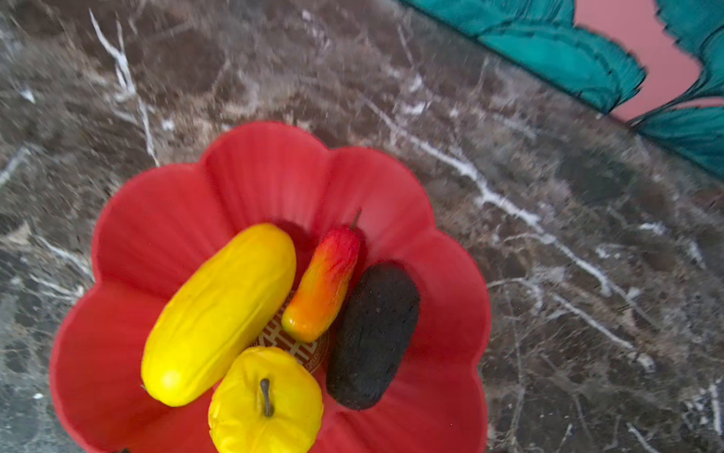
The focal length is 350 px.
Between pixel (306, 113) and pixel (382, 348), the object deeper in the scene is pixel (306, 113).
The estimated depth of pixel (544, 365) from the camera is 30 centimeters.
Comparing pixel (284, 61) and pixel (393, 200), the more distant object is pixel (284, 61).
